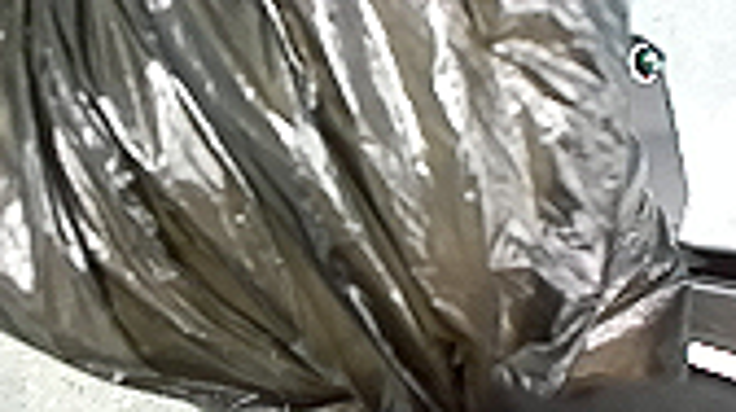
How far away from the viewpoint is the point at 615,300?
141 mm

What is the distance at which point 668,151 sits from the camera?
1.822 feet

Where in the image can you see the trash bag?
(330,199)

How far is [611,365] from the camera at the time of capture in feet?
0.462

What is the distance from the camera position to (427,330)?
129 mm

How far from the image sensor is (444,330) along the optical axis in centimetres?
12.9

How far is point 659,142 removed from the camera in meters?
0.552

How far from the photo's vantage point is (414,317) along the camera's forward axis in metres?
0.128
